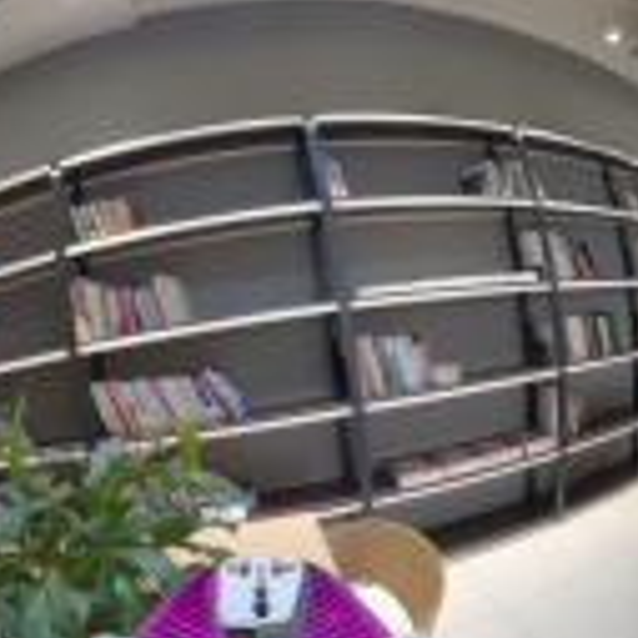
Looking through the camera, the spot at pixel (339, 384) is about 198.8 centimeters away.
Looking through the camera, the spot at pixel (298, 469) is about 198.0 centimeters away.
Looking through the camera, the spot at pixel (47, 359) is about 150.1 centimeters away.
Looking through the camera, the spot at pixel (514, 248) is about 217.7 centimeters away.
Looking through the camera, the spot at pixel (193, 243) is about 192.8 centimeters away.
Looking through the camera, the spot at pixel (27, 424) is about 172.8 centimeters away.
